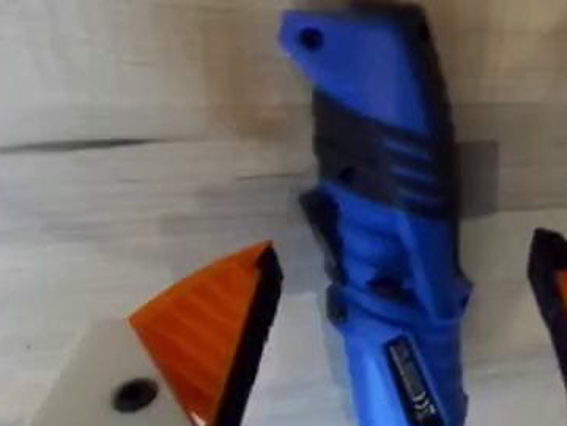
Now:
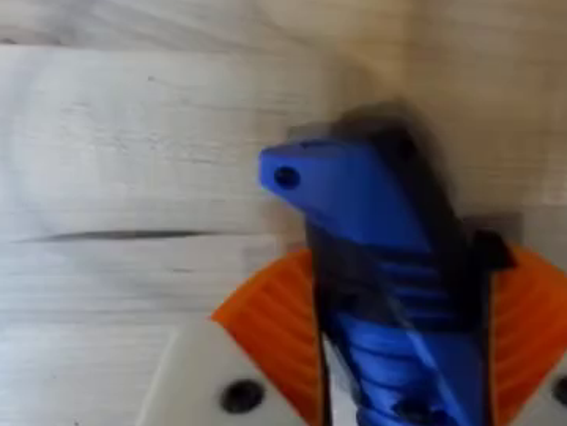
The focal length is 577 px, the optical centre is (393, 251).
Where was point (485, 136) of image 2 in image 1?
hidden
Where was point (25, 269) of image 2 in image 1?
out of view
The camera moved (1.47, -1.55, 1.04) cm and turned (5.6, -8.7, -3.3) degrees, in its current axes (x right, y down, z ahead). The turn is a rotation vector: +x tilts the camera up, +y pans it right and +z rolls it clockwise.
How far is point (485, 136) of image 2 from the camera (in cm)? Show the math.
Match in image 1: hidden, so can't triangulate
Estimated depth ≈ 18.8 cm
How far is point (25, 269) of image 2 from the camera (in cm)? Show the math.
Match in image 1: out of view, so can't triangulate
Estimated depth ≈ 19.8 cm
